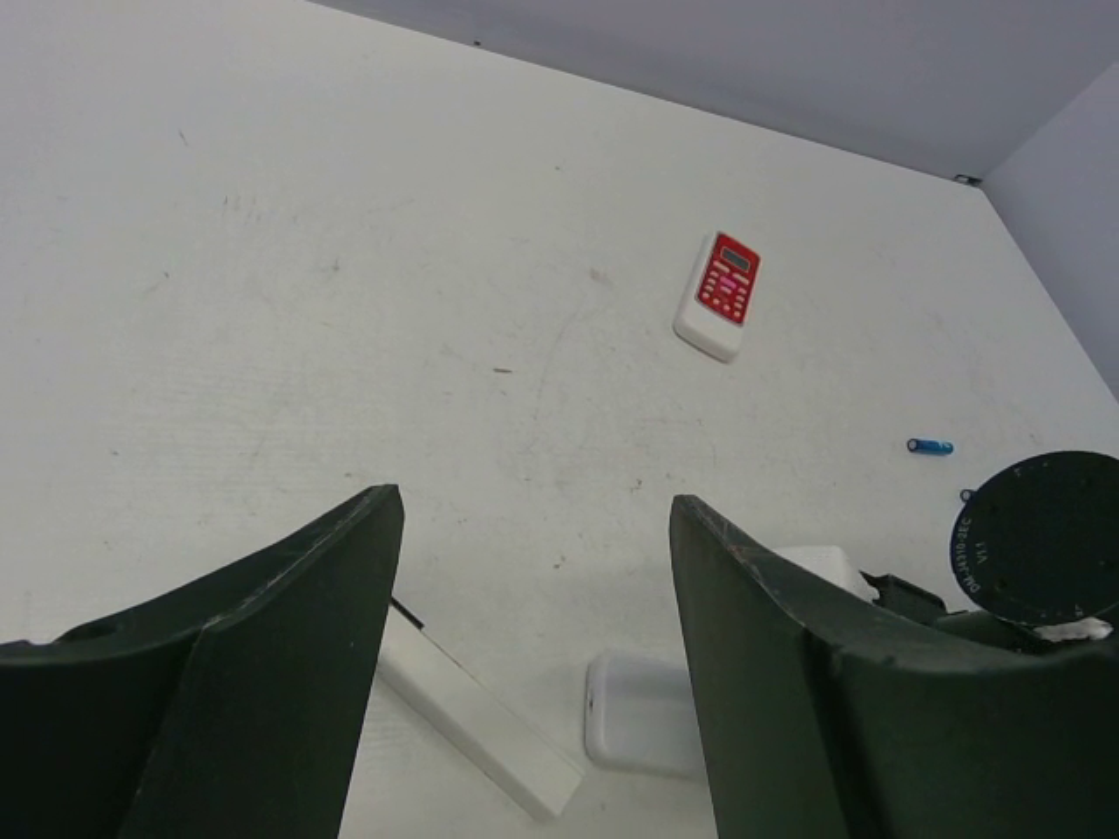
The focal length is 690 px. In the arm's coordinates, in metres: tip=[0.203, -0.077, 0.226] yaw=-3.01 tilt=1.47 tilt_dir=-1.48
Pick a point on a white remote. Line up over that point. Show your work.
White remote: at (708, 322)
Where the gripper would land: (371, 699)
Offset right in the image ≈ 0.202 m
Offset up in the image ≈ 0.283 m
Image right, in the arm's axes = (cos(yaw), sin(yaw)) = (cos(-3.01), sin(-3.01)) = (-0.991, -0.131)
Image up, in the arm's axes = (-sin(yaw), cos(yaw)) = (0.131, -0.991)
Move = offset right · image right + offset up · image up = 0.202 · (-0.991, -0.131) + 0.283 · (0.131, -0.991) = (-0.163, -0.307) m
Goal = tip + move = (0.203, -0.077) + (-0.163, -0.307) = (0.040, -0.384) m
Length of the move = √((-0.163)² + (-0.307)²) = 0.348 m
Lined up already (within 0.02 m)? 0.348 ≥ 0.02, so no
